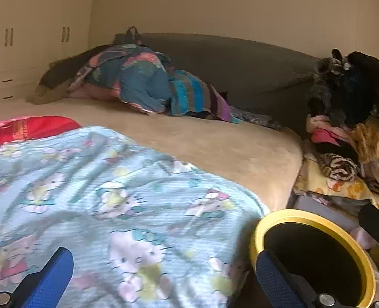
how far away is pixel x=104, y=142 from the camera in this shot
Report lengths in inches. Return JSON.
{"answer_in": 24.6}
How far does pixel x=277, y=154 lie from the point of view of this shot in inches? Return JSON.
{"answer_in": 35.5}
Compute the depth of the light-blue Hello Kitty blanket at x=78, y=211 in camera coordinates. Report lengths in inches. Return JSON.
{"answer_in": 14.2}
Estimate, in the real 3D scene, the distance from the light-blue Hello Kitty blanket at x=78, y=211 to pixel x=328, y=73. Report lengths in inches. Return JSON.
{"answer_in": 50.8}
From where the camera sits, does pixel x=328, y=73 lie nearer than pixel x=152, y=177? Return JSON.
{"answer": false}
